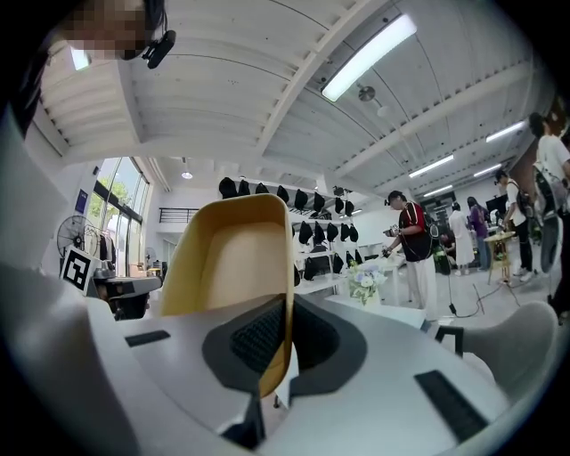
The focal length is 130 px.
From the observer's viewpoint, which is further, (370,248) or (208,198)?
(208,198)

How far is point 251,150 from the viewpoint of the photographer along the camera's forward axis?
200.4 centimetres

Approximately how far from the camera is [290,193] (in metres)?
1.58

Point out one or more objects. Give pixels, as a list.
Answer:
- thin tan wall (232, 258)

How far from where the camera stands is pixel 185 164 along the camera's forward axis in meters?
4.55

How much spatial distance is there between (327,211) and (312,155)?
1223 millimetres

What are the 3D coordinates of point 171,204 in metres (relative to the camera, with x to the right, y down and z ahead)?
(-6.025, -1.273, 5.654)

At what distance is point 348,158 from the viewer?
2510 millimetres

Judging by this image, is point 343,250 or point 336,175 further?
point 336,175

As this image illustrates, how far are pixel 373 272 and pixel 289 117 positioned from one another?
6.778 ft

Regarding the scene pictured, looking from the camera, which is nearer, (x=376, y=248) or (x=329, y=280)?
(x=329, y=280)

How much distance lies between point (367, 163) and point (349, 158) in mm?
513

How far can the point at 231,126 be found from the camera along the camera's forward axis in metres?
1.57

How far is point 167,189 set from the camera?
219.83 inches

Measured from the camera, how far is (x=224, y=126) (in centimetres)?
153.5

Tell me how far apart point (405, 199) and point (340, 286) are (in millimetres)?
1744

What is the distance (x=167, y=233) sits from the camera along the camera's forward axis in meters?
5.86

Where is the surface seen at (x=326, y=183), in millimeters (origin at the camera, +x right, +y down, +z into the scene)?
(802, -948, 2638)
